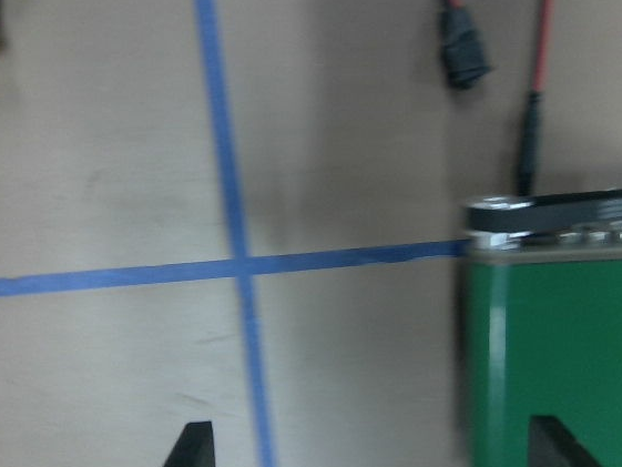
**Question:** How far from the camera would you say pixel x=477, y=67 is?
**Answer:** 237 mm or so.

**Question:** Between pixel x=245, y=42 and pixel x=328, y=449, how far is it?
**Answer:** About 209 mm apart.

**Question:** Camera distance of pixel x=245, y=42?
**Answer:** Around 237 mm.

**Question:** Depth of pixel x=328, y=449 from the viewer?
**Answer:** Roughly 271 mm from the viewpoint.

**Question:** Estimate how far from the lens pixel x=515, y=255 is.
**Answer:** About 244 mm.

